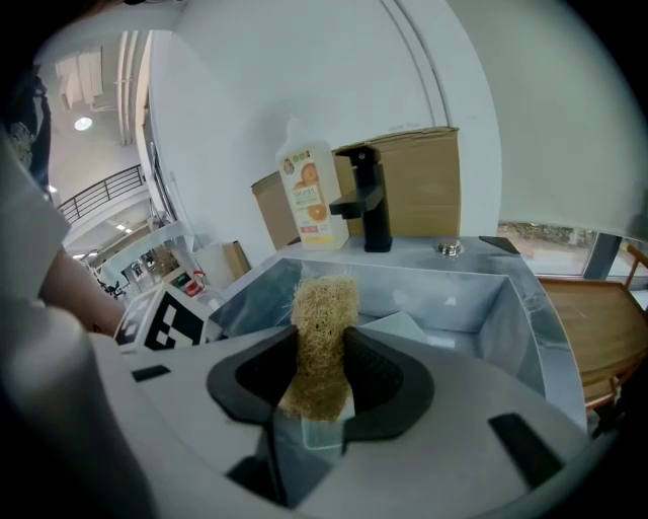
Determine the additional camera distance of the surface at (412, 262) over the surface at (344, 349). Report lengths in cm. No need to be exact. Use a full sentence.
Compared with the surface at (344, 349), the surface at (412, 262) is farther from the lens by 13 centimeters.
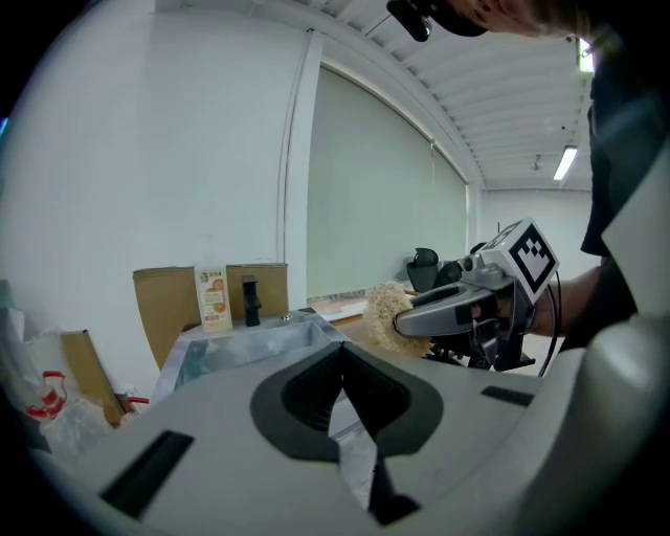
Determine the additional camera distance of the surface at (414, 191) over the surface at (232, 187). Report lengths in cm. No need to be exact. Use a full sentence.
Compared with the surface at (232, 187), the surface at (414, 191) is farther from the lens by 100 centimeters.
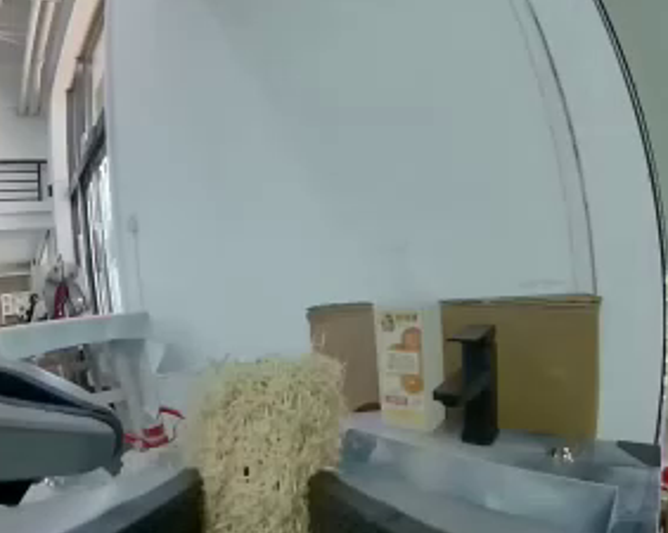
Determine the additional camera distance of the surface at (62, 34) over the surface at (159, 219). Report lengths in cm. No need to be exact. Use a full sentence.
Compared with the surface at (159, 219), the surface at (62, 34) is farther from the lens by 180 centimeters.
